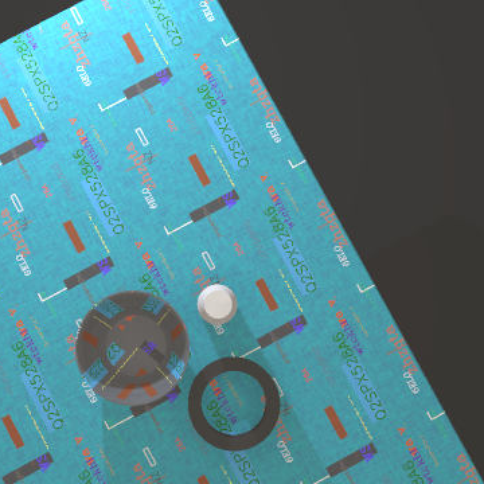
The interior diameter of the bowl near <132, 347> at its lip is 0.12 metres.
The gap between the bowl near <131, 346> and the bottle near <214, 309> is 0.02 metres.
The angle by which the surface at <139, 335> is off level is 0°.
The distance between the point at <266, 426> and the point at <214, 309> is 0.18 metres.
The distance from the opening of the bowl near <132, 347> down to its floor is 0.06 metres.
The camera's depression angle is 85°.
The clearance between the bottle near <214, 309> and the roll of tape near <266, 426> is 0.04 metres.
